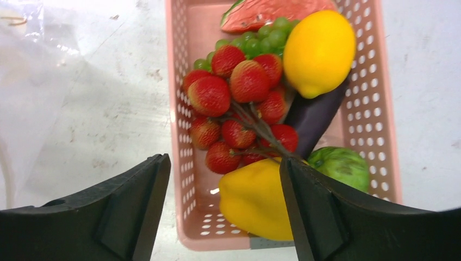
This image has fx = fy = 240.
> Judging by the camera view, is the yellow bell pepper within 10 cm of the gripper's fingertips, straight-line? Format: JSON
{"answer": true}
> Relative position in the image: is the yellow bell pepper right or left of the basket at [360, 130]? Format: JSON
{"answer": "left"}
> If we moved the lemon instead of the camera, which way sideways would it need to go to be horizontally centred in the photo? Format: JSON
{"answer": "left"}
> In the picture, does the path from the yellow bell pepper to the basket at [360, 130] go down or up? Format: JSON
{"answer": "up"}
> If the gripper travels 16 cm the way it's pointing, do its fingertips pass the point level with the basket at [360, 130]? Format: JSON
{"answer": true}
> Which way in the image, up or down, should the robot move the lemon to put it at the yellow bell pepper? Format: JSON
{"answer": "down"}
